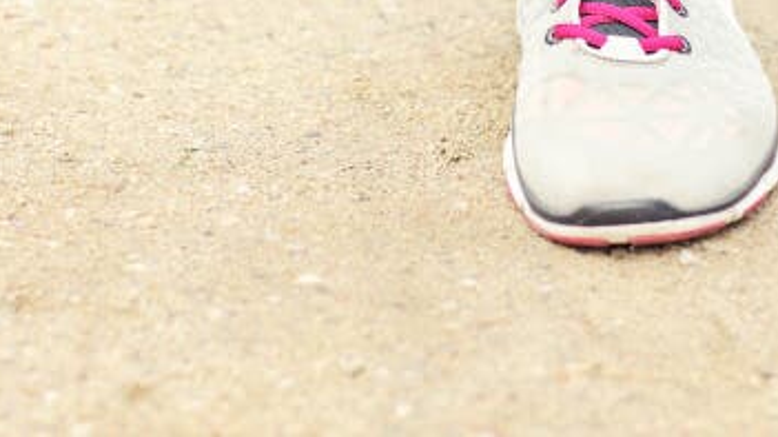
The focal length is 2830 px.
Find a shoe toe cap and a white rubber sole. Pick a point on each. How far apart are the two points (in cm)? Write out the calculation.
Shoe toe cap: pixel (643, 158), depth ~ 107.5 cm
White rubber sole: pixel (641, 229), depth ~ 106.9 cm
Offset in the image plane ~ 2.6 cm
Depth offset = 107.5 - 106.9 = 0.6 cm
Straight-line distance = sqrt(offset in the image plane**2 + depth offset**2) = sqrt(2.6**2 + 0.6**2) = 2.7 cm
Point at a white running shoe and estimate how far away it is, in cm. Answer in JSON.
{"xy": [630, 36], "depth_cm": 112.2}
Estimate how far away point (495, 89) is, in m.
1.197
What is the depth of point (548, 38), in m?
1.137
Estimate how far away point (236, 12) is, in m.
1.259
